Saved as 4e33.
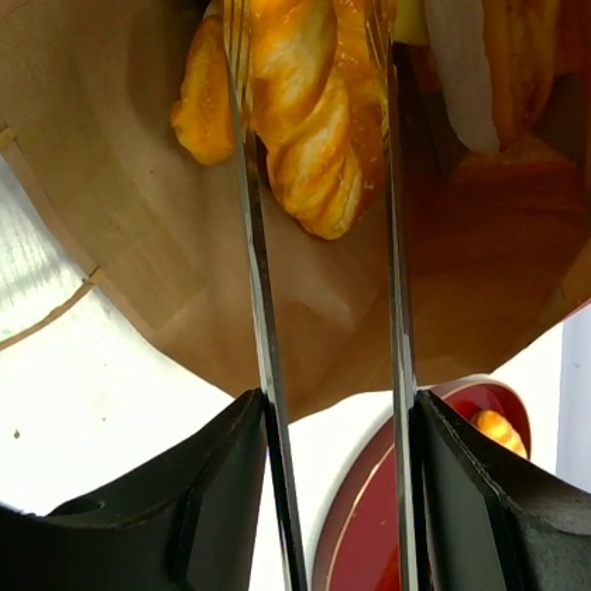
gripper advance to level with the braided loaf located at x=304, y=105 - 0.141 metres
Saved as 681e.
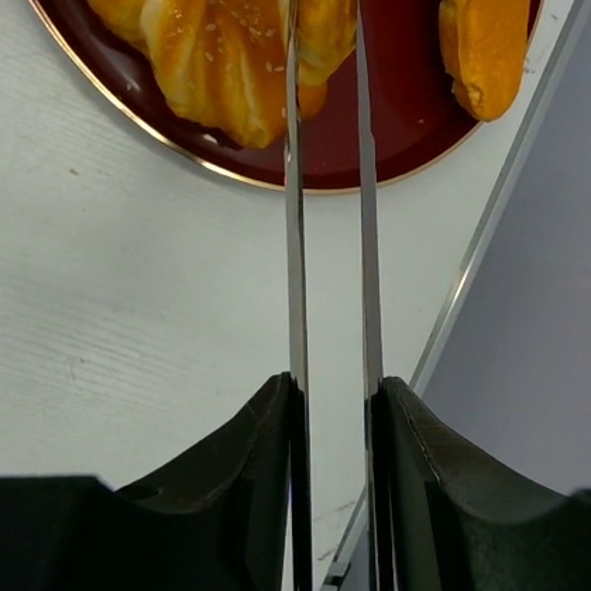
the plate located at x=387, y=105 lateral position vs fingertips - 0.028 metres to the right
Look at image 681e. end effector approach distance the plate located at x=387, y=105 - 0.213 metres
